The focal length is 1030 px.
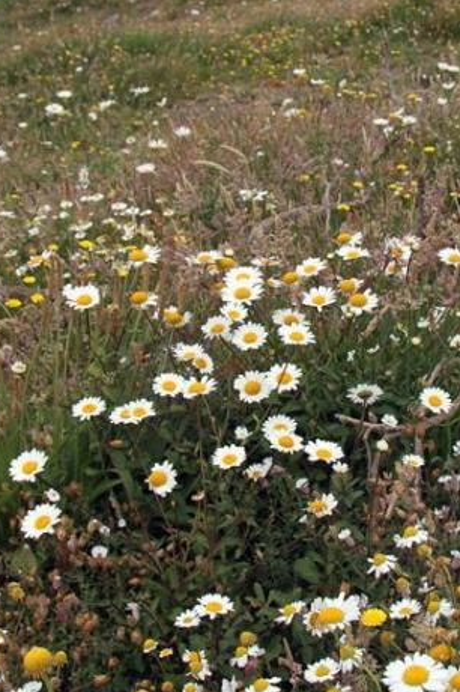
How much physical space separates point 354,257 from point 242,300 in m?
0.57

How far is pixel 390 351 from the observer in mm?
3381

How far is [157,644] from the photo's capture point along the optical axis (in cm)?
277

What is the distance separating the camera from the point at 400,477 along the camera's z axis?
2.68 metres

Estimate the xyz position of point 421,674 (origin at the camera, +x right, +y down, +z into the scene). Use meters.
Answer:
(0.37, 0.62, 1.98)

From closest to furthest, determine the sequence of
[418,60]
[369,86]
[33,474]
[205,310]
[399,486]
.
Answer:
[399,486] < [33,474] < [205,310] < [369,86] < [418,60]

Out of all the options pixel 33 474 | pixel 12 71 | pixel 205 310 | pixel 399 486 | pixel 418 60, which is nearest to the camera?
pixel 399 486

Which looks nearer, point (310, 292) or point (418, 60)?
point (310, 292)

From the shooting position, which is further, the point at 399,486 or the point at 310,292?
the point at 310,292

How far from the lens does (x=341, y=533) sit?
104 inches

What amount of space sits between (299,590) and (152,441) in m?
0.70

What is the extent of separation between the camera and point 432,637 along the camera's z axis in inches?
78.7

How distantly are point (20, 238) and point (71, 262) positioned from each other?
113 cm

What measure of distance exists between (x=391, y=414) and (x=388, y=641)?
105cm

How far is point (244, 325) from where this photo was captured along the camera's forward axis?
335 cm

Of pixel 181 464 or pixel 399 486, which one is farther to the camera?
pixel 181 464

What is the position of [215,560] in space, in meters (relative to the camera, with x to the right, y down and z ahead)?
(-0.04, 0.59, 2.91)

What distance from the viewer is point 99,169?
22.3 feet

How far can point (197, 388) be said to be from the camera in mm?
3070

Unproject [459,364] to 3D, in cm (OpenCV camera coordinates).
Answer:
(75, 6, 334)

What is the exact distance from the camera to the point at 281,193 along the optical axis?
4.73m

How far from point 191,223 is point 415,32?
26.2ft

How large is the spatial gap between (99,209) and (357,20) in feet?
26.2
